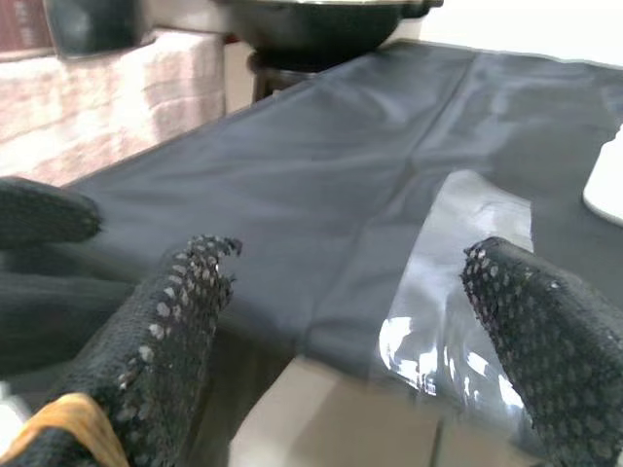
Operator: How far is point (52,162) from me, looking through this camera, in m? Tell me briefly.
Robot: Point (52,162) is at a depth of 0.572 m.
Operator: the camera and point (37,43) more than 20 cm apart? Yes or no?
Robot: yes
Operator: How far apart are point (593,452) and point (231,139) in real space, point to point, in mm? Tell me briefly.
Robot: The straight-line distance between point (593,452) and point (231,139) is 301 mm.
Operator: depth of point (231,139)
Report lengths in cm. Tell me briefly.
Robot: Point (231,139) lies at roughly 32.0 cm from the camera.
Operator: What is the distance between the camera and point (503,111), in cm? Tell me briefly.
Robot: The camera sees point (503,111) at a depth of 43.3 cm.
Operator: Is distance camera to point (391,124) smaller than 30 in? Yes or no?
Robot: yes
